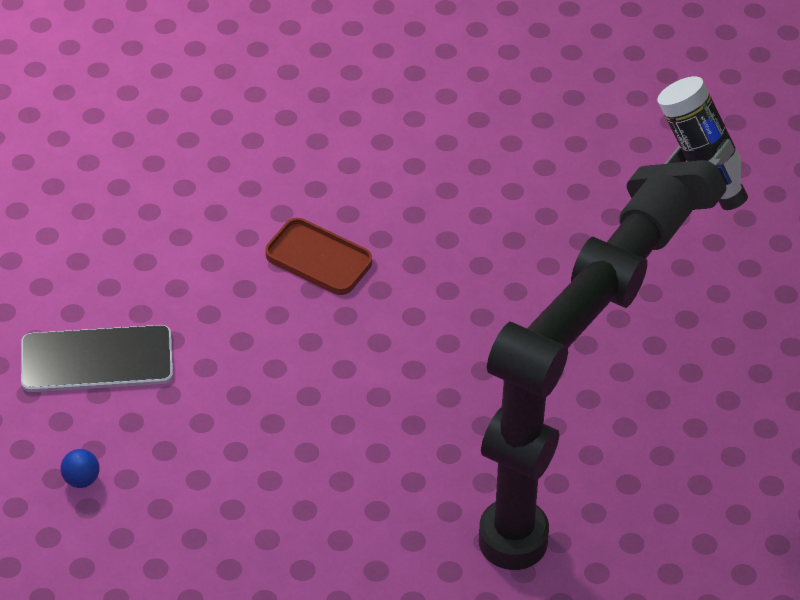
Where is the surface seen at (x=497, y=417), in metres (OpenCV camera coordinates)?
(0.093, 0.113, 2.637)

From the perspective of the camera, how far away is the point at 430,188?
121.68 inches

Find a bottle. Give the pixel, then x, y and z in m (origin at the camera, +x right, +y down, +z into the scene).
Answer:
[701, 131], at (0.307, -0.172, 2.806)

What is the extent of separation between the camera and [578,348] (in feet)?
9.66

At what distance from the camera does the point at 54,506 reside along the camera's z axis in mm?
2804

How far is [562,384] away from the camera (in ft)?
9.55

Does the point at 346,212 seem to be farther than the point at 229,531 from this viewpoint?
Yes

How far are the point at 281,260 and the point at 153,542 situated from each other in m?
0.39

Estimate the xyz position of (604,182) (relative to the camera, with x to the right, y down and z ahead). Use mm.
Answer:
(230, -132, 3099)

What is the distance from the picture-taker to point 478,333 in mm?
2956

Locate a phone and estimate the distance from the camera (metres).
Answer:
(96,358), 2.918 metres

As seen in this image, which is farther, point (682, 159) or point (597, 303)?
point (682, 159)

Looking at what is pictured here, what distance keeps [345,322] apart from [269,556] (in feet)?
1.03

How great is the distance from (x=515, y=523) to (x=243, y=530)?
282mm

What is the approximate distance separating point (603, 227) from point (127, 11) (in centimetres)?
64.5

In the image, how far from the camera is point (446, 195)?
3084mm

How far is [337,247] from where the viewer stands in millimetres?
3029

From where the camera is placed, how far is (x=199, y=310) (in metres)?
2.97

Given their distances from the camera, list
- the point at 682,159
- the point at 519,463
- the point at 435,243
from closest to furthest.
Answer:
the point at 519,463
the point at 682,159
the point at 435,243
